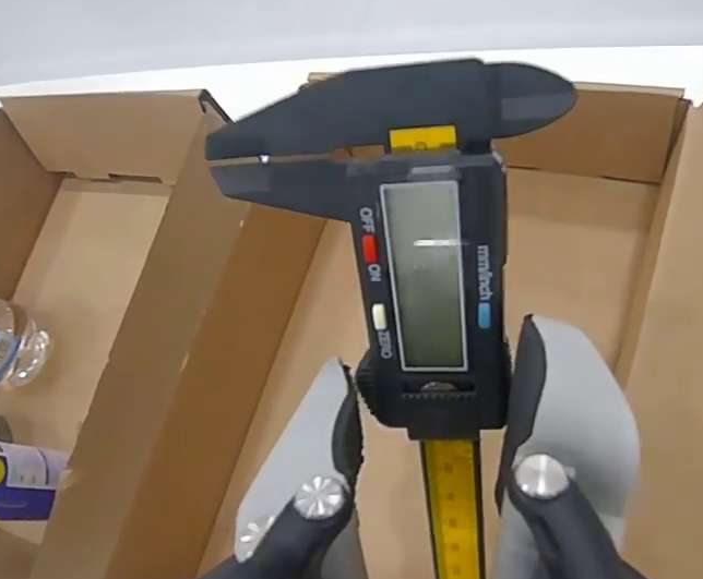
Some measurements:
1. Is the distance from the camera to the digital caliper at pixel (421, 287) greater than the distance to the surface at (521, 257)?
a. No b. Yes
a
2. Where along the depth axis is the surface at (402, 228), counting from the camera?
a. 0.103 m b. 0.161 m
a
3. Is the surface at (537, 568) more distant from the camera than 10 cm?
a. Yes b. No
b
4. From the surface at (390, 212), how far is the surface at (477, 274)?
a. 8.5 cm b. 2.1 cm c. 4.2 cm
b
